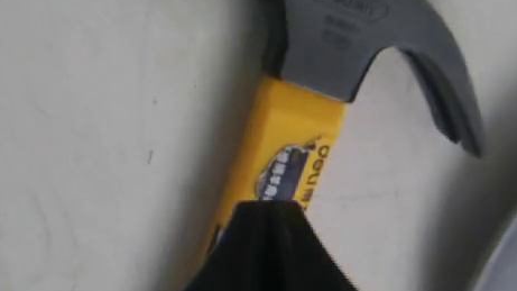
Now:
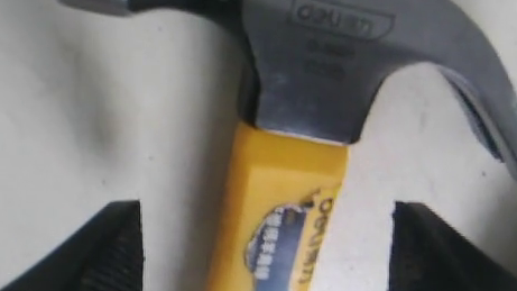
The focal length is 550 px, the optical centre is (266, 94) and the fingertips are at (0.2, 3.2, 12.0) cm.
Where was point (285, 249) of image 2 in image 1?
[288, 183]
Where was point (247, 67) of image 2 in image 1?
[275, 32]
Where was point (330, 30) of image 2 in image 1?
[343, 10]
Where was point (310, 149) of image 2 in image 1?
[316, 102]
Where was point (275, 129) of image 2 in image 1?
[293, 81]
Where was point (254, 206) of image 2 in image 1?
[268, 142]
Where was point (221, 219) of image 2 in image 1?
[239, 151]
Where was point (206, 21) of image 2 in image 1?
out of view
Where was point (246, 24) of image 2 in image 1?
out of view
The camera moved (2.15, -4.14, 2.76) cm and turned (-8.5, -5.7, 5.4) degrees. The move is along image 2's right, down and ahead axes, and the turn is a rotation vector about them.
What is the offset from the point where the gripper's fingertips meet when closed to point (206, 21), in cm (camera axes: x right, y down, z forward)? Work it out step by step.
Match in image 1: out of view, so can't triangulate
Depth by eye ~ 12.2 cm
Right of the camera = (x - centre x) * depth / focal length = (206 - 266) * 12.2 / 550 = -1.3 cm
Down from the camera = (y - centre y) * depth / focal length = (21 - 94) * 12.2 / 550 = -1.6 cm
From the fingertips = (right, down, depth) - fingertips = (-1.3, -1.6, 12.2) - (0.2, 3.2, 12.0) = (-1.5, -4.8, 0.2) cm
If I closed now, would that point be between the fingertips? no
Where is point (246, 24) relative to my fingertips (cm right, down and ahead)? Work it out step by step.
Match in image 1: out of view, so can't triangulate
Depth by eye ~ 11.0 cm
Right of the camera = (x - centre x) * depth / focal length = (246 - 266) * 11.0 / 550 = -0.4 cm
Down from the camera = (y - centre y) * depth / focal length = (24 - 94) * 11.0 / 550 = -1.4 cm
From the fingertips = (right, down, depth) - fingertips = (-0.4, -1.4, 11.0) - (0.2, 3.2, 12.0) = (-0.6, -4.6, -1.0) cm
If I closed now, would that point be between the fingertips? no
